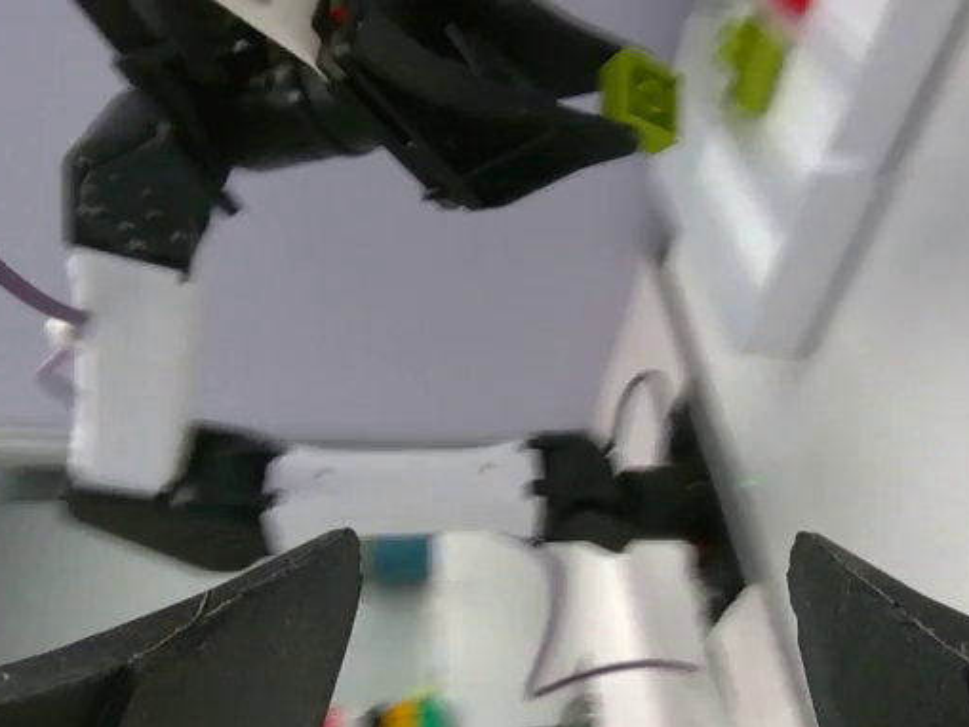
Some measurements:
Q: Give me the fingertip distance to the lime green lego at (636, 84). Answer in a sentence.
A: I'd put it at 0.247 metres.
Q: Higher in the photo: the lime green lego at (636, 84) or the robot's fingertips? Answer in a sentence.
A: The lime green lego at (636, 84) is higher in the photo.
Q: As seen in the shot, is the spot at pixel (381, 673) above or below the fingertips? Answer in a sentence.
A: In the shot, the spot at pixel (381, 673) is below the fingertips.
